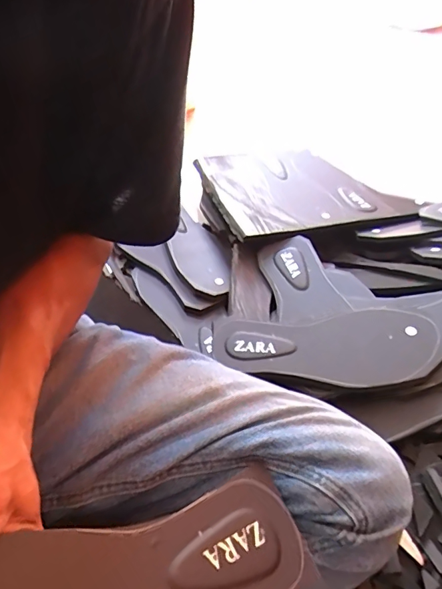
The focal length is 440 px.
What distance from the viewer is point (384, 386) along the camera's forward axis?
0.448 m

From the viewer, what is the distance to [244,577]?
0.266 m

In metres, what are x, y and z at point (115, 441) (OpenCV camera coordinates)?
(-0.083, 0.116, 0.343)

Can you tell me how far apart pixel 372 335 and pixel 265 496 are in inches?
9.90

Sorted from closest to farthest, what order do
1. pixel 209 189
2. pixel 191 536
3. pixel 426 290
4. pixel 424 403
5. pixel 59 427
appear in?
pixel 191 536
pixel 59 427
pixel 424 403
pixel 426 290
pixel 209 189

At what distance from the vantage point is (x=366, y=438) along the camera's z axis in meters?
0.341

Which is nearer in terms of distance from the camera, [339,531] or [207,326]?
[339,531]

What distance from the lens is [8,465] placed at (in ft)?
0.796

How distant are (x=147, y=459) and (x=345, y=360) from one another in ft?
0.789

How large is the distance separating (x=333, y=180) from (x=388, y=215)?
120mm

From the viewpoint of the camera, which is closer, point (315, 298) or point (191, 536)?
point (191, 536)

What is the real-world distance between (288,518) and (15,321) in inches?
9.38

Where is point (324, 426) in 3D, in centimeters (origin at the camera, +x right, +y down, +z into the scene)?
(8.1, 10.3, 34.2)

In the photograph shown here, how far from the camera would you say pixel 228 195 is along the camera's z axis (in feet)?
2.294

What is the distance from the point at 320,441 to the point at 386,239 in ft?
1.371

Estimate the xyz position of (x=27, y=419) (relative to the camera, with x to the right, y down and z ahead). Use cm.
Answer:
(-12.6, 8.1, 28.3)

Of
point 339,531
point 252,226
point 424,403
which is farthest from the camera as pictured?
point 252,226

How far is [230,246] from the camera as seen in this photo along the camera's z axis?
0.699 metres

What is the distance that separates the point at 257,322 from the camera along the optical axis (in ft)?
1.754

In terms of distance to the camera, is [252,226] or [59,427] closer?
[59,427]

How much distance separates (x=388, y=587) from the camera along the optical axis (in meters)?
0.373

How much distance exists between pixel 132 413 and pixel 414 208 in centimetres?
55.4

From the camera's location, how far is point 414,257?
60.7 centimetres
